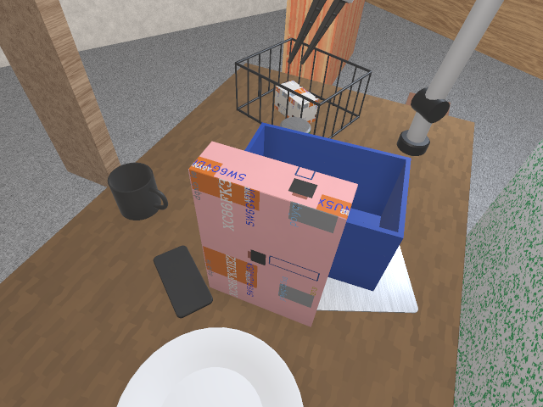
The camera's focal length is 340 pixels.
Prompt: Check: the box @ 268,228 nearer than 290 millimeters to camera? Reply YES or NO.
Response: NO

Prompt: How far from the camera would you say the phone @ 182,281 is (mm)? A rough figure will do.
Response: approximately 635 millimeters

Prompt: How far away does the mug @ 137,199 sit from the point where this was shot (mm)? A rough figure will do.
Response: approximately 692 millimeters

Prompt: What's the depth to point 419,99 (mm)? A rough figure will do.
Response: approximately 840 millimeters

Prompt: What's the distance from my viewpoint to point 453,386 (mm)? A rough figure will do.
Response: approximately 544 millimeters

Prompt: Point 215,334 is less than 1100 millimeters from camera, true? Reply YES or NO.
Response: YES

